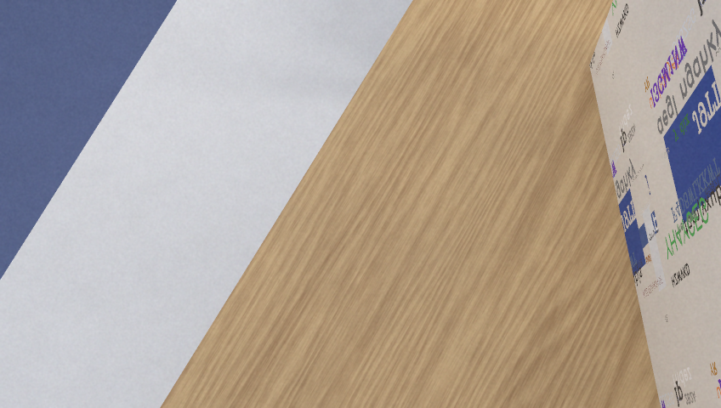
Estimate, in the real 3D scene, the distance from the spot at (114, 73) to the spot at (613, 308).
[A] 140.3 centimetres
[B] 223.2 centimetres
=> A
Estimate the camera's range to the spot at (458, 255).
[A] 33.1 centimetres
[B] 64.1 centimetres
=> A
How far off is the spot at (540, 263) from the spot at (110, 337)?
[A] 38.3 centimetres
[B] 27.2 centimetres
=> A
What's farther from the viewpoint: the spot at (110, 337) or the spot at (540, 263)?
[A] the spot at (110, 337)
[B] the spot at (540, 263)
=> A
